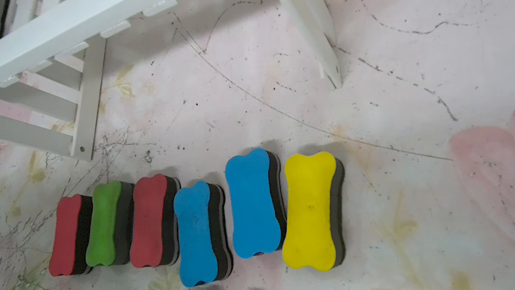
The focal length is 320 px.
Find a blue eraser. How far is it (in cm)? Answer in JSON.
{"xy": [254, 170], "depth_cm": 23.8}
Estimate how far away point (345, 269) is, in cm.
21.2
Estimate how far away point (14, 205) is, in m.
0.401
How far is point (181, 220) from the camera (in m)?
0.257
